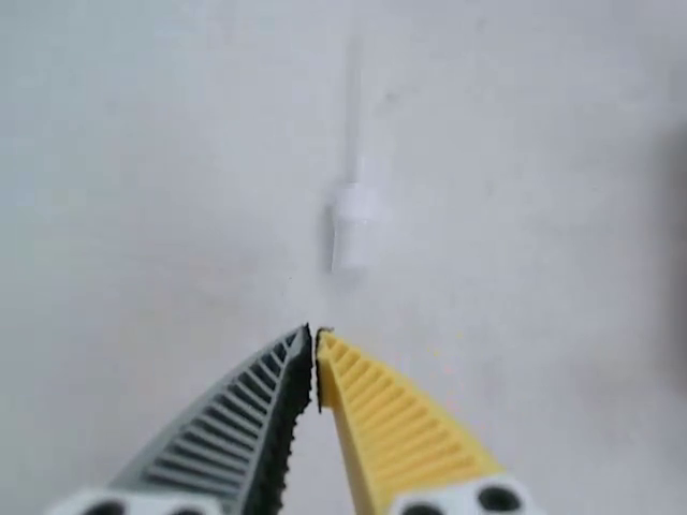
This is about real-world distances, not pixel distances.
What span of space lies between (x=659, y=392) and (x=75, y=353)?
284 mm

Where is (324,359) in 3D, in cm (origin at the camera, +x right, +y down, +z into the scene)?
(-0.5, 2.6, 12.3)

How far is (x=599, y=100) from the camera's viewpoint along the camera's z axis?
0.778ft

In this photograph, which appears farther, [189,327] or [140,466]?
[189,327]

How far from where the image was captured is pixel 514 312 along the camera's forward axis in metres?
0.218

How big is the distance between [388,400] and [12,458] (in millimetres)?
255

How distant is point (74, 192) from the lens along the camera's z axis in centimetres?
29.9

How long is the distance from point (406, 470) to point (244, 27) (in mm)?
294

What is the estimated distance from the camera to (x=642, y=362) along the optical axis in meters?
0.202

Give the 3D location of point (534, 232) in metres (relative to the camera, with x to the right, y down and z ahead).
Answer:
(0.088, -0.013, 0.226)

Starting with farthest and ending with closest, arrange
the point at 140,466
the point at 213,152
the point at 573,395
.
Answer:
1. the point at 213,152
2. the point at 573,395
3. the point at 140,466

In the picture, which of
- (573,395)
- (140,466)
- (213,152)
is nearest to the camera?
(140,466)

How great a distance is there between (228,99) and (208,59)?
0.034 meters

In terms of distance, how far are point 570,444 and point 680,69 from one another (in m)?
0.184

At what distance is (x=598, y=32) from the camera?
249mm

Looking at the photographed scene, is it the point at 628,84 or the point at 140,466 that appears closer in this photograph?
the point at 140,466

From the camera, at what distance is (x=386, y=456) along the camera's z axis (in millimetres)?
89

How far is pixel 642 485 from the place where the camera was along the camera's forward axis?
0.191 m

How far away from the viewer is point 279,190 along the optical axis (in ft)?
0.874

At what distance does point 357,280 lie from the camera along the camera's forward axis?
0.786ft

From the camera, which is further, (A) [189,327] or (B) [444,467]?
(A) [189,327]

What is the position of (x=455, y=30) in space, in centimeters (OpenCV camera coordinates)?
(6.0, -12.5, 26.7)

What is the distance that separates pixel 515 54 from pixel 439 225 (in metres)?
0.102
